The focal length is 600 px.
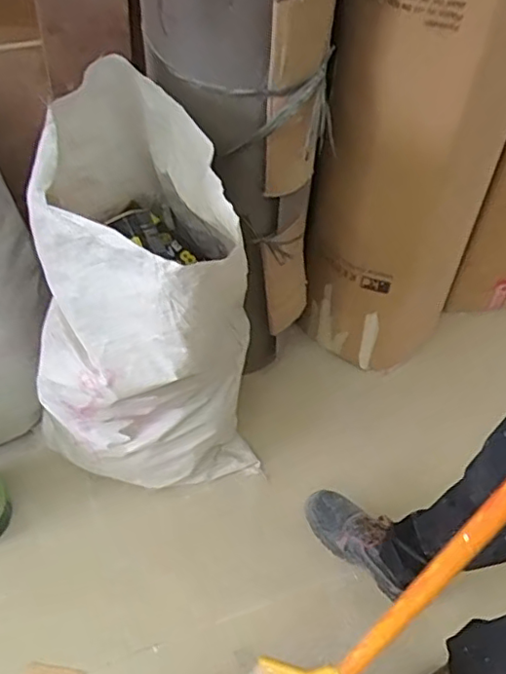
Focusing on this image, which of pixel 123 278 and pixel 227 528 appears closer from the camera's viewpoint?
pixel 123 278

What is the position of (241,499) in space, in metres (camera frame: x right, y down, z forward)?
(-0.025, 0.348, 1.238)

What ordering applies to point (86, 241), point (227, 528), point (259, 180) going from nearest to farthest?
point (86, 241)
point (259, 180)
point (227, 528)

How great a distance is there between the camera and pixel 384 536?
1040 mm

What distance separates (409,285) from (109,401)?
73.6cm

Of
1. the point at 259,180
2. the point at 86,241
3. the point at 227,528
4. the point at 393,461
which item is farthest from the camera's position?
the point at 393,461

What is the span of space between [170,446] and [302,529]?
0.331 metres

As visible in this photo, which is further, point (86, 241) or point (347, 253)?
point (347, 253)

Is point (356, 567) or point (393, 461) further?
point (393, 461)

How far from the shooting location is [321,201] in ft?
3.870

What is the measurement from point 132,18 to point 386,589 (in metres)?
1.158

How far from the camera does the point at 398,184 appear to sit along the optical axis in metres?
1.133

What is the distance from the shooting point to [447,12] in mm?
923

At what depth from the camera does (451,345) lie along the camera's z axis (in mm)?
1560

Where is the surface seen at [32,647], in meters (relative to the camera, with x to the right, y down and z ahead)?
(-0.391, 0.550, 0.997)

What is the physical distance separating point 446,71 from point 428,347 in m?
0.734

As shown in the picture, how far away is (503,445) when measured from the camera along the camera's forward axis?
71.1 cm

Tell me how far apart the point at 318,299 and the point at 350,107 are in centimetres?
44.4

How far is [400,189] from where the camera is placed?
1.140m

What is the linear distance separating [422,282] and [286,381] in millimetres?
387

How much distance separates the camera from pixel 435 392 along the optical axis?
145.2cm

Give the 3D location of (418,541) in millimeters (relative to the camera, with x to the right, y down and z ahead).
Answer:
(276, 341, 961)

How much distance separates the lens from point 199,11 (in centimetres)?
83.2
